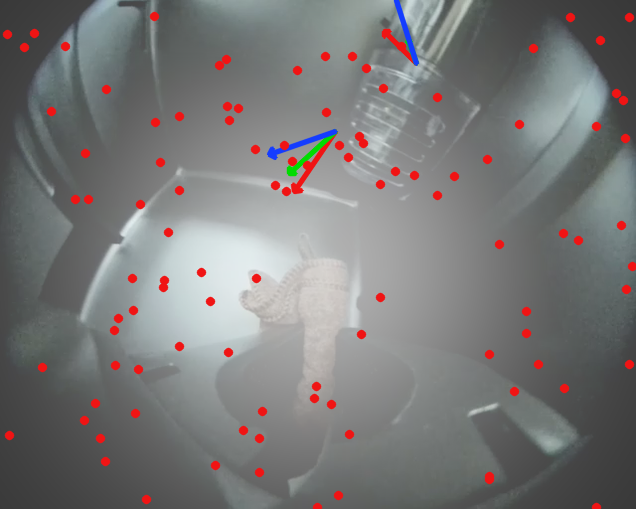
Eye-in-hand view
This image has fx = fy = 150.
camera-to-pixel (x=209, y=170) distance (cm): 16.9
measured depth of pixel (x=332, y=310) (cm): 9.2
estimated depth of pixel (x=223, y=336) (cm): 10.8
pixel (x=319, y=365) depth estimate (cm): 8.4
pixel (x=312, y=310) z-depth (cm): 9.1
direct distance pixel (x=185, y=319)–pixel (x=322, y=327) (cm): 12.5
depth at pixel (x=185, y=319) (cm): 10.2
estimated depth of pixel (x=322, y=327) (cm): 8.9
